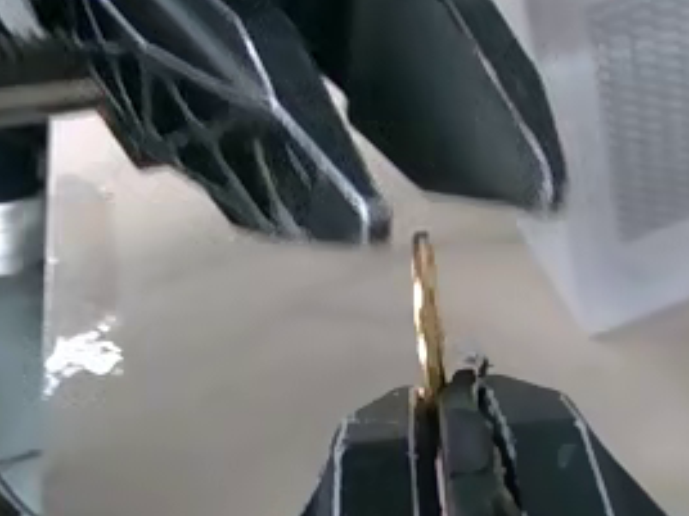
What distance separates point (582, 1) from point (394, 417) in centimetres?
20.2

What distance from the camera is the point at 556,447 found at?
7.6 cm

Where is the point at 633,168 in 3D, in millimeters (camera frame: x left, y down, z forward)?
(-83, -25, 294)

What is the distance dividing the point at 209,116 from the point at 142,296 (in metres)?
0.291

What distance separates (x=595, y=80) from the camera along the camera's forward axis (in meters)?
0.275

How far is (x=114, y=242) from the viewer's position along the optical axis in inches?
18.53

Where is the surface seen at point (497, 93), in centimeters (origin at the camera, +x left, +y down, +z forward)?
(-2.4, -2.6, 16.3)

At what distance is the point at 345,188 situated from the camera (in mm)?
126

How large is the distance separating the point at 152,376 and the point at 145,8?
0.253 metres

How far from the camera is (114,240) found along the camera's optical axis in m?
0.473

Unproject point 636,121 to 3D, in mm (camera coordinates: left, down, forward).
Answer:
(-80, -37, 284)

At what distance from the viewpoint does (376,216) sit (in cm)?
12.6

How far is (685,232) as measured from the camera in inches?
12.51

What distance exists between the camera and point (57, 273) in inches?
18.12

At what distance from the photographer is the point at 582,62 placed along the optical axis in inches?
10.67
